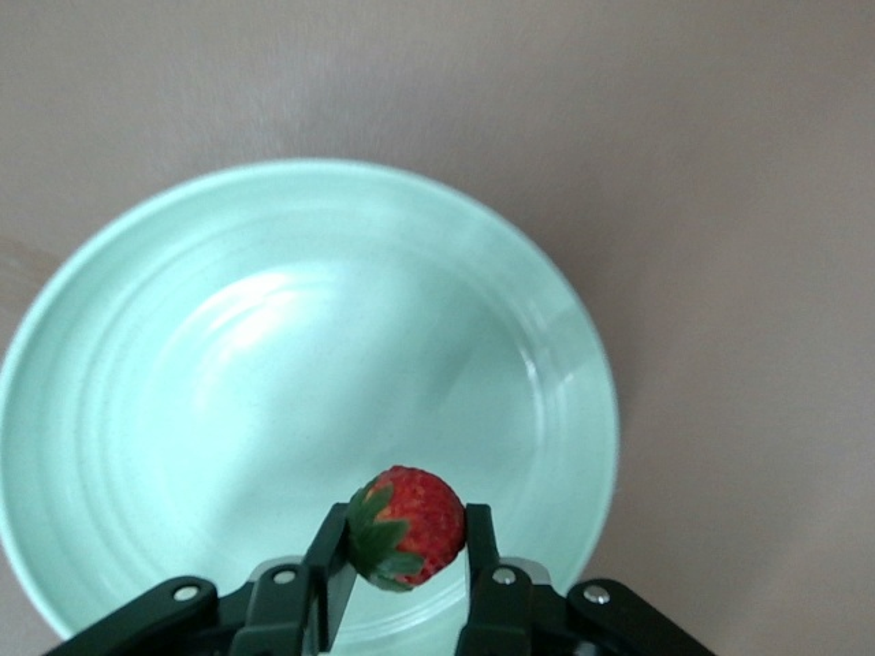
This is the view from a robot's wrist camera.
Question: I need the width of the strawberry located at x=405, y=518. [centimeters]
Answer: 3.3 cm

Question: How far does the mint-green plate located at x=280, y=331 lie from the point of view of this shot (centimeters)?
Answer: 17.0 cm

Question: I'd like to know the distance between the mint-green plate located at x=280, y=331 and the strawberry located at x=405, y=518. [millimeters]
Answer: 72 mm

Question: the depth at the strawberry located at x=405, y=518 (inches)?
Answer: 5.5 in

